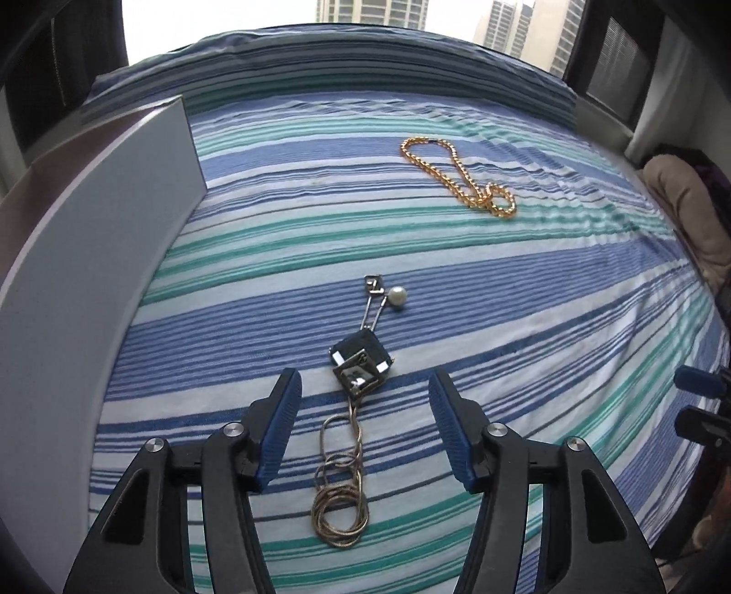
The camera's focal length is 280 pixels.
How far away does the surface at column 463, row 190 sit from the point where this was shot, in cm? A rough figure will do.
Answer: 25 cm.
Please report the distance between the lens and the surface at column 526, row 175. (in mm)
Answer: 285 mm.
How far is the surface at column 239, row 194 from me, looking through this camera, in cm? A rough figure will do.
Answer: 22 cm.
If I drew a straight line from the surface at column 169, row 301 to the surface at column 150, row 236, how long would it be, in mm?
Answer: 52 mm.
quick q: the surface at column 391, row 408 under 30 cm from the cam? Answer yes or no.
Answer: Yes.
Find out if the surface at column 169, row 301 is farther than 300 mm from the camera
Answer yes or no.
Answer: No.
